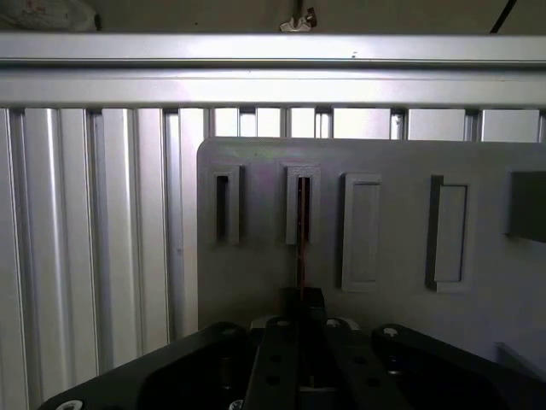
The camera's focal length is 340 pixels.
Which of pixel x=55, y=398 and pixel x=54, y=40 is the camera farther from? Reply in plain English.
Looks like pixel x=54, y=40.
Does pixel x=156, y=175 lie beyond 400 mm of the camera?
No
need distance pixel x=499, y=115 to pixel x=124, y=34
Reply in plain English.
Just about 199 mm.
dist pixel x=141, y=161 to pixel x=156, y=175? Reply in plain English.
About 11 mm apart.
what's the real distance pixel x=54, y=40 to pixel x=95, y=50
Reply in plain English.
21 mm or so.
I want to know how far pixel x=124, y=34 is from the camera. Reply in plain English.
Roughly 170 mm from the viewpoint.
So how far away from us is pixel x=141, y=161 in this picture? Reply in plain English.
It's about 177 mm away.
